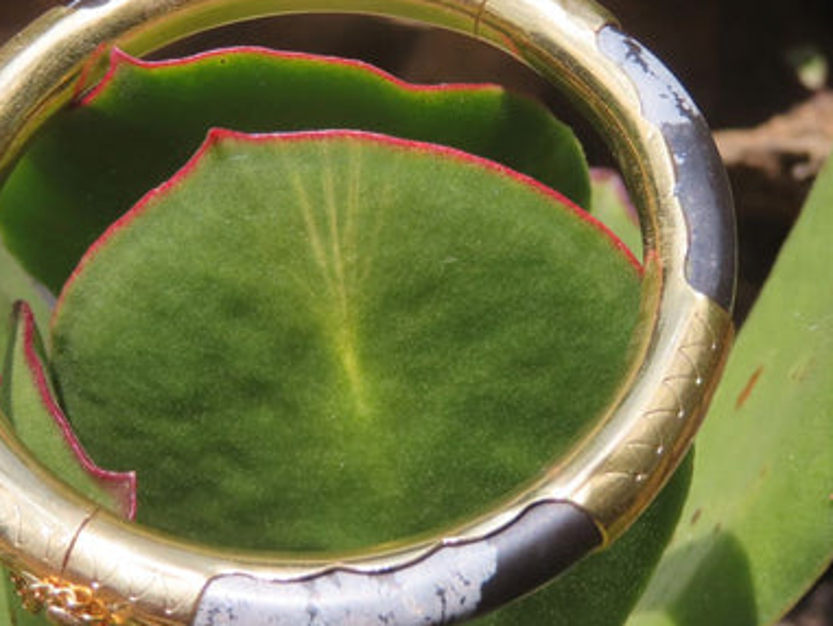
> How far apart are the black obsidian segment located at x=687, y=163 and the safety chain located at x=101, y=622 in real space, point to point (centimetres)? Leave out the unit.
6.3
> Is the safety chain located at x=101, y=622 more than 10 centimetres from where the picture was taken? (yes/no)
yes
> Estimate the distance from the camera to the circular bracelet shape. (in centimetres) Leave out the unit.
17.0
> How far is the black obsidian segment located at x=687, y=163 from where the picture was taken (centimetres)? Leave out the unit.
18.7
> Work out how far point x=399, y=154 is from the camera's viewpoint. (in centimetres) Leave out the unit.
17.0
